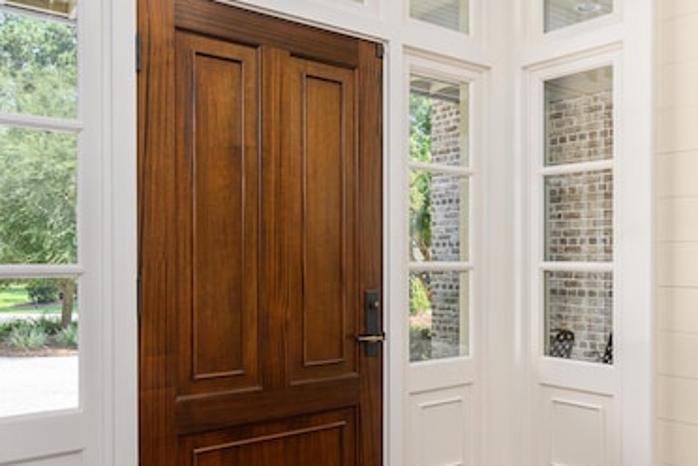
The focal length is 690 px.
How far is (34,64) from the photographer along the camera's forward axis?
225cm

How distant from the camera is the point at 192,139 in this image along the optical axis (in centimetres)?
249

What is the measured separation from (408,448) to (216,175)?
4.78 feet

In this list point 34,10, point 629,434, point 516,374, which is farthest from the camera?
point 516,374

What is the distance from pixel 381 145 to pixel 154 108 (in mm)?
970

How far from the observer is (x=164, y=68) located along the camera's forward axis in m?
2.43

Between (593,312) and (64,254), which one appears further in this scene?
(593,312)

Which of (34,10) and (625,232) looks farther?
(625,232)

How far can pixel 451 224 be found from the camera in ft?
10.6

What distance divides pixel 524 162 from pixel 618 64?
2.05 feet

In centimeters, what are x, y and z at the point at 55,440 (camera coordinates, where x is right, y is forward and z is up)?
(-90, 221, -65)

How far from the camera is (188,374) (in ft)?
8.04

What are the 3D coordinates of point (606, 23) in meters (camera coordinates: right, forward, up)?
(1.14, 2.99, 0.92)

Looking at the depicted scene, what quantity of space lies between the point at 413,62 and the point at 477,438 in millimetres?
1797

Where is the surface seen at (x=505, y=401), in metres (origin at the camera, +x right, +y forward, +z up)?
(0.78, 3.34, -0.83)

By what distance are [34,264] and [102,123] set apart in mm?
492

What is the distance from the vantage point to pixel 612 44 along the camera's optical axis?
2.96 m

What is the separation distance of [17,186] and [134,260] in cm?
40

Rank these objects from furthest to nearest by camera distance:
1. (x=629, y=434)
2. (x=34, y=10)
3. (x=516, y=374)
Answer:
(x=516, y=374) → (x=629, y=434) → (x=34, y=10)

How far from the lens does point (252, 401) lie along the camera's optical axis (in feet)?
8.48

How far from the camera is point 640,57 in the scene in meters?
2.82

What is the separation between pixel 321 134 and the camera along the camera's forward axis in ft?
9.20
